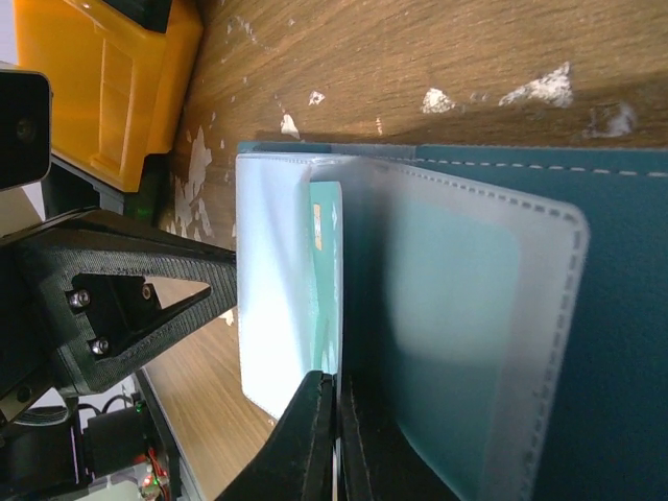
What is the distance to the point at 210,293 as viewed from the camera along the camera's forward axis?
0.159 metres

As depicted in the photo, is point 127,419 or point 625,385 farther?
point 127,419

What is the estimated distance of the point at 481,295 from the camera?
0.080 meters

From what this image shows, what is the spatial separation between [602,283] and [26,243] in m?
0.171

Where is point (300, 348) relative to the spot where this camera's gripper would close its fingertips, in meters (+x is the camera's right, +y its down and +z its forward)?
(-0.012, -0.003, 0.032)

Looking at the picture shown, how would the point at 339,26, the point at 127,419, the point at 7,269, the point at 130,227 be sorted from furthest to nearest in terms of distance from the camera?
the point at 127,419
the point at 130,227
the point at 7,269
the point at 339,26

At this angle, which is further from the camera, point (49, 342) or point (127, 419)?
point (127, 419)

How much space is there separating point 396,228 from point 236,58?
0.396ft

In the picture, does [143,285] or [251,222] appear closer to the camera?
[251,222]

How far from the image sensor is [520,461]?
0.076m

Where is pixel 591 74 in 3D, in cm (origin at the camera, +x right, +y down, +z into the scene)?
(3.9, -2.7, 6.2)

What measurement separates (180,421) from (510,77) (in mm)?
375

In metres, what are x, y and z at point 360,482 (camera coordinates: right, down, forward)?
(0.003, 0.031, 0.054)

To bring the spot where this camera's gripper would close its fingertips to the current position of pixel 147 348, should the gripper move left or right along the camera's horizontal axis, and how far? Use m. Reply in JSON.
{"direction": "left", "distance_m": 0.075}

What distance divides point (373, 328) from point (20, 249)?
127 millimetres

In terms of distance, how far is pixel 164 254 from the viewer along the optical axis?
15.2 centimetres

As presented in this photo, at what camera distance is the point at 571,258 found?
66 mm

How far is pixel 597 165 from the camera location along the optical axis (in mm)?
62

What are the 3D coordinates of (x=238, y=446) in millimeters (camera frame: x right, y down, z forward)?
(-54, 108, 225)

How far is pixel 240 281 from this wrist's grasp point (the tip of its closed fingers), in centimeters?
6.9

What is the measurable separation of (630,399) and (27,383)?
0.616 feet

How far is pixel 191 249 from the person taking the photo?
0.522ft

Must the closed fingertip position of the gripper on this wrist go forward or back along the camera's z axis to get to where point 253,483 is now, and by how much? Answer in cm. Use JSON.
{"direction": "back", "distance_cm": 4.3}

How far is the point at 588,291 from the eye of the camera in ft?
0.213

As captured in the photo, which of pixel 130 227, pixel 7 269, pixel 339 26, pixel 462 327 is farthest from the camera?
pixel 130 227

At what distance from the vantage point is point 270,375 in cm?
14.3
